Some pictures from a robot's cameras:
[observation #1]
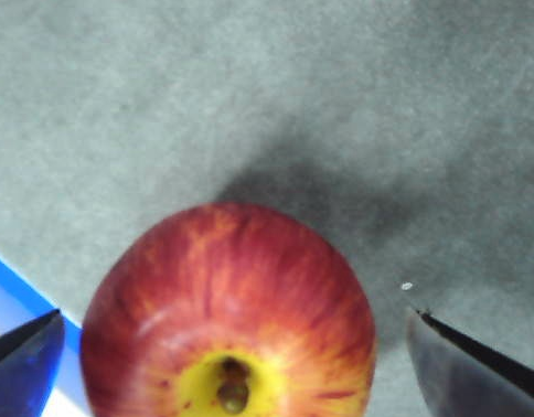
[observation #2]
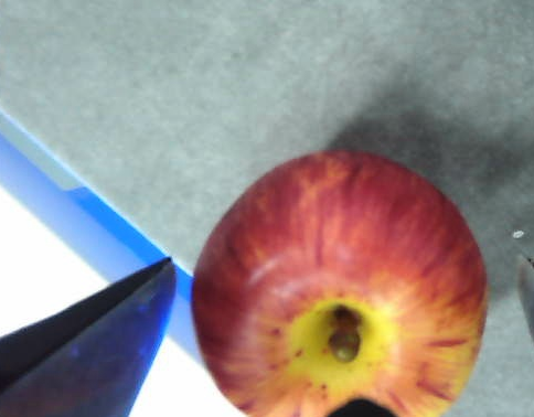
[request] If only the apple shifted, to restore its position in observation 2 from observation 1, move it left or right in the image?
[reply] right
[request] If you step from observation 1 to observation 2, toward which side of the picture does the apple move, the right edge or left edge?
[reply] right edge
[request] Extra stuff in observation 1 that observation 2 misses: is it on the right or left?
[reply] right
